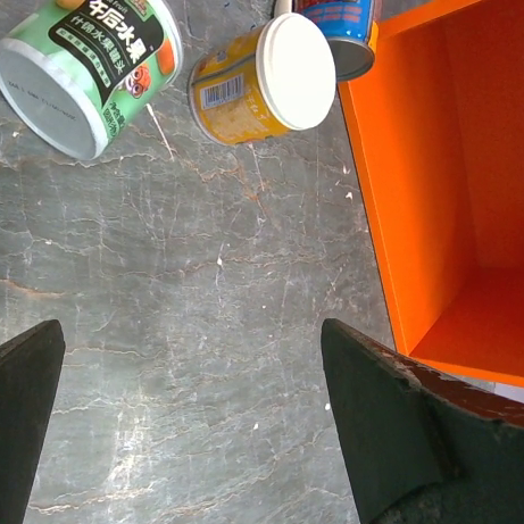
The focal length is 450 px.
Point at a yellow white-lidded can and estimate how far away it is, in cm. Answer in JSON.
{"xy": [266, 85], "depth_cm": 25.1}
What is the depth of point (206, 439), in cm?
32.4
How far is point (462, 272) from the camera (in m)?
0.572
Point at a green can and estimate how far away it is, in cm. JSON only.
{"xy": [84, 63], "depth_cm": 18.6}
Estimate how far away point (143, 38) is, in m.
0.203
